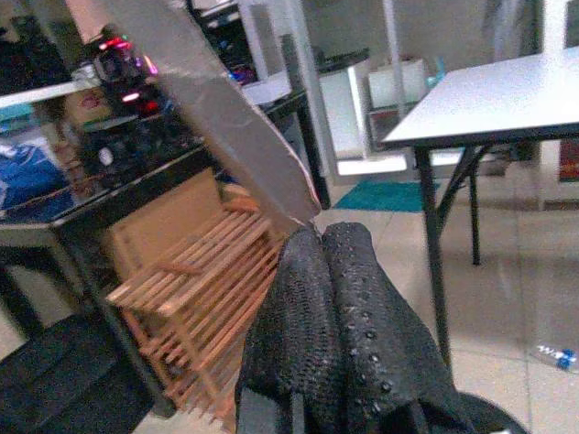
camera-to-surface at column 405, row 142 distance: 70.2 cm.
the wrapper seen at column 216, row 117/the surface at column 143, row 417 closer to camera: The wrapper seen at column 216, row 117.
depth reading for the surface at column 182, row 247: 111.3 cm.
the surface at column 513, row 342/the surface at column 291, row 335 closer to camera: The surface at column 291, row 335.
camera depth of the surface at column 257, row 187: 10.6 cm.
